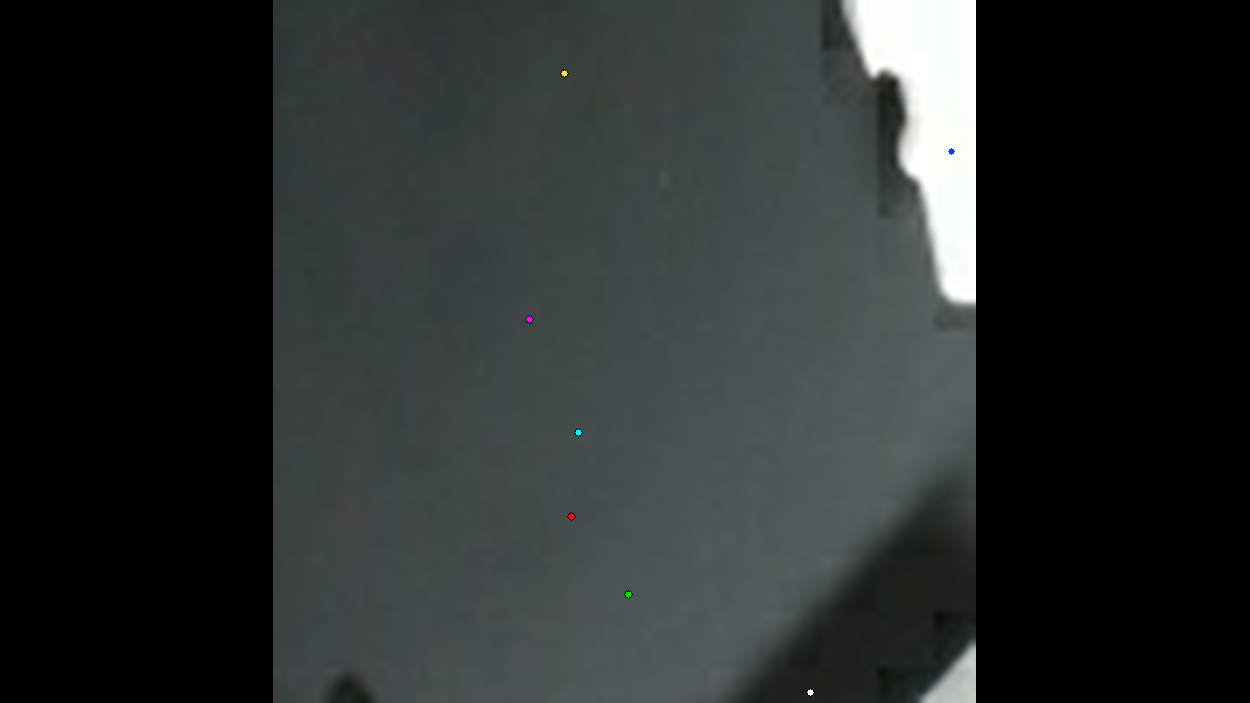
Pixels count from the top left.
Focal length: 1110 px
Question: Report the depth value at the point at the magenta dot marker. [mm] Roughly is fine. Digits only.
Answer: 185

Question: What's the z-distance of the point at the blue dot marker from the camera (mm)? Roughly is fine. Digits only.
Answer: 149

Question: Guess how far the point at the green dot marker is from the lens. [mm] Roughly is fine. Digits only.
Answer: 193

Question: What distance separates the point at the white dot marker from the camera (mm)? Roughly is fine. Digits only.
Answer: 194

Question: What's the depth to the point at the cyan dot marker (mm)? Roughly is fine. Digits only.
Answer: 188

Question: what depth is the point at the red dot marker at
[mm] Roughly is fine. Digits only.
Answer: 191

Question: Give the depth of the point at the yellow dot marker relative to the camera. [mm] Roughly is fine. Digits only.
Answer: 177

